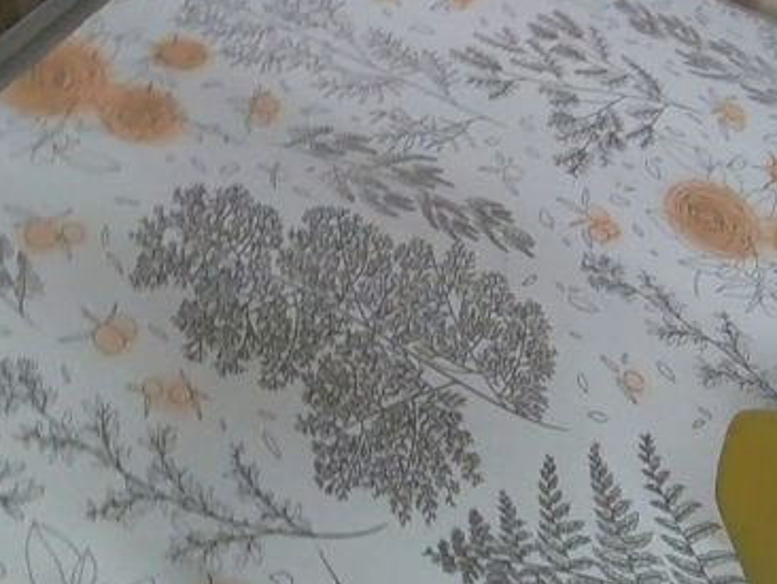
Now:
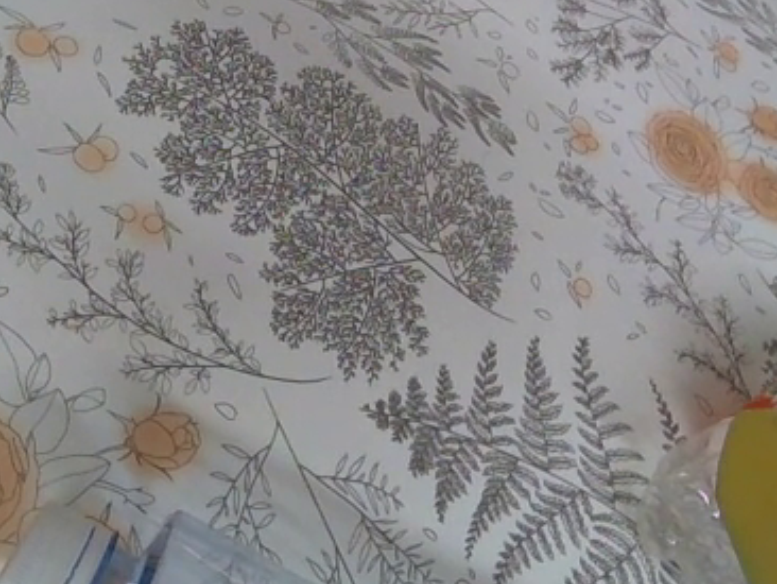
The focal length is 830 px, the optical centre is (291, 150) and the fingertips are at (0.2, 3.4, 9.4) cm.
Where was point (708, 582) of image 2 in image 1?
out of view
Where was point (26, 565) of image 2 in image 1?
out of view
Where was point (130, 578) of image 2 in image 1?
out of view
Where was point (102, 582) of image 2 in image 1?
out of view
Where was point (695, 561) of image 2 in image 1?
out of view
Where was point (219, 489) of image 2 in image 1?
out of view
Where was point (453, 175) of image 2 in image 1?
[475, 288]
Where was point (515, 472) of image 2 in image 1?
out of view
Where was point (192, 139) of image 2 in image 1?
[207, 301]
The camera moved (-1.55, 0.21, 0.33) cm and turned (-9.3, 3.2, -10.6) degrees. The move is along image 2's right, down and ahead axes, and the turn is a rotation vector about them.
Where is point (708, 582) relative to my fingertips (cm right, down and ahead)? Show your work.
Same point in image 1: out of view, so can't triangulate
Depth ≈ 24.5 cm
Right of the camera ≈ 12.5 cm
Down from the camera ≈ 13.0 cm
From the fingertips = (right, down, depth) − fingertips = (12.5, 13.0, 24.5) − (0.2, 3.4, 9.4) = (12.3, 9.6, 15.1) cm
Between the fingers? no
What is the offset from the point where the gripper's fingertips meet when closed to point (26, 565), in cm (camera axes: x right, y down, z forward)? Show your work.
Same point in image 1: out of view, so can't triangulate
Depth ≈ 17.9 cm
Right of the camera ≈ -5.8 cm
Down from the camera ≈ 9.1 cm
From the fingertips = (right, down, depth) − fingertips = (-5.8, 9.1, 17.9) − (0.2, 3.4, 9.4) = (-6.0, 5.7, 8.5) cm
Between the fingers? no
